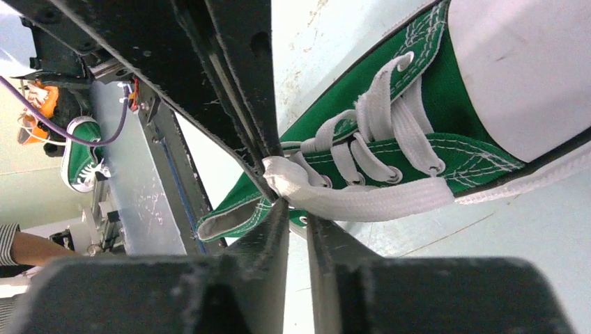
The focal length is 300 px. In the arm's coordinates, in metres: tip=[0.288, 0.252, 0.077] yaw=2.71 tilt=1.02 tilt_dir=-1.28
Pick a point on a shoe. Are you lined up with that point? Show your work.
Shoe: pixel (450, 123)
Where the gripper would land if it went straight down: (376, 180)
Gap right in the picture ≈ 0.060 m
Gap up in the picture ≈ 0.040 m
Picture right, in the arm's axes = (cos(yaw), sin(yaw)) = (cos(2.71), sin(2.71)) = (-0.908, 0.418)
Picture up, in the arm's axes = (-sin(yaw), cos(yaw)) = (-0.418, -0.908)
Move = gap right × picture right + gap up × picture up = 0.060 × (-0.908, 0.418) + 0.040 × (-0.418, -0.908) = (-0.071, -0.011) m
Goal = tip + move = (0.288, 0.252) + (-0.071, -0.011) = (0.217, 0.241) m
Distance to move = √((-0.071)² + (-0.011)²) = 0.072 m
Lined up (within 0.02 m)? 0.072 ≥ 0.02, so no
